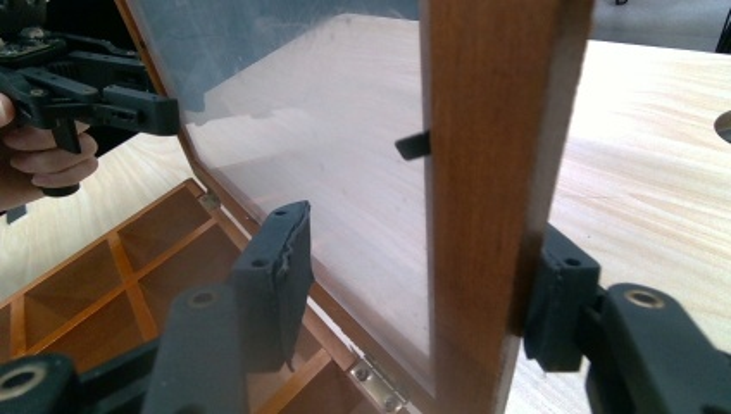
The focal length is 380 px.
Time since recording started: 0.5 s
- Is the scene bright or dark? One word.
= Bright
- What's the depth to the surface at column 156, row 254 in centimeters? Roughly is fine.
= 26
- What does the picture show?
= A gripper holds the wooden frame of a clear lid on a compartmented wooden box, while a hand holds another gripper at the left.
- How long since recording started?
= 0.5 s
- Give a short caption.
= Gripper holding a wooden box's clear lid
